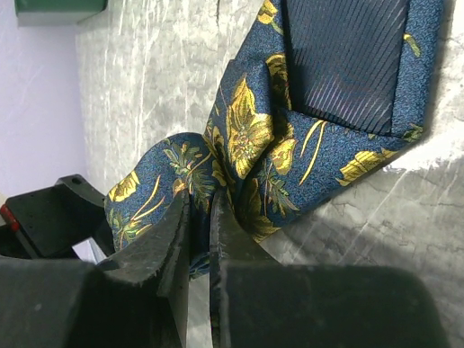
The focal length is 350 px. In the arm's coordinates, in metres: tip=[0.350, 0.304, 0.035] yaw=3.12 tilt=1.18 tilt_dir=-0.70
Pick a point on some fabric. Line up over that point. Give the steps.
Fabric: pixel (322, 95)
Going straight down, the gripper lands at: (253, 191)
Error right in the image: about 0.046 m
Error up in the image: about 0.046 m
Image right, in the arm's axes = (cos(yaw), sin(yaw)) = (cos(3.12), sin(3.12)) = (-1.000, 0.022)
Image up, in the arm's axes = (-sin(yaw), cos(yaw)) = (-0.022, -1.000)
Move = error right * image right + error up * image up = 0.046 * (-1.000, 0.022) + 0.046 * (-0.022, -1.000) = (-0.047, -0.045) m
Target = tip + move = (0.350, 0.304) + (-0.047, -0.045) = (0.303, 0.259) m
Distance to move = sqrt((-0.047)^2 + (-0.045)^2) = 0.065 m
Lined up to begin with (within 0.02 m)? 0.065 >= 0.02, so no
